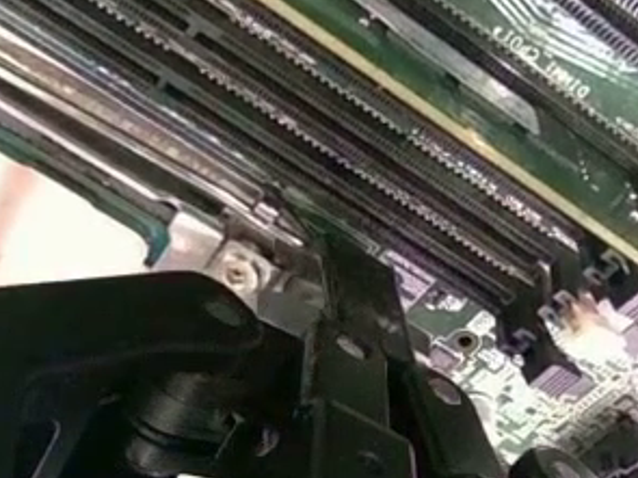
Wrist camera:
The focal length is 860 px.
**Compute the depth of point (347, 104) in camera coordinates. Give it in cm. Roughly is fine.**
14 centimeters.

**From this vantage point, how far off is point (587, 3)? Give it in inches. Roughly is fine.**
5 inches.

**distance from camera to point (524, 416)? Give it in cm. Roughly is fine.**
18 centimeters.

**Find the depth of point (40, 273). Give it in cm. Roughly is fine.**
16 centimeters.

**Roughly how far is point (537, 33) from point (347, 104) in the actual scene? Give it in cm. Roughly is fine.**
3 centimeters.

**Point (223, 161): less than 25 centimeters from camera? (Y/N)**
Y.

